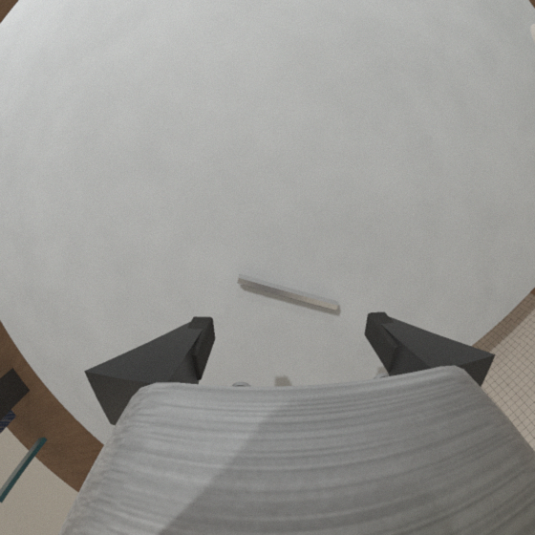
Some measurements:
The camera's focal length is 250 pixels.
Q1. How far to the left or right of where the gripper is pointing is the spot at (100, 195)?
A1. Left: 14.5 cm

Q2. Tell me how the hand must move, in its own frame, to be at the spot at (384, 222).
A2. Right: 7.1 cm / up: 4.6 cm / forward: 6.3 cm

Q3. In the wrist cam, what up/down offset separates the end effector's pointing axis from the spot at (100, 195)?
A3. Up: 7.0 cm

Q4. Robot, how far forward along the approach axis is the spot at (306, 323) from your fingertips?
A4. Around 6.5 cm

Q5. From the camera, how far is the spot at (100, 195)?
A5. Around 16.7 cm

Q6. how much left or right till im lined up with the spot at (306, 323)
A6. Right: 1.8 cm

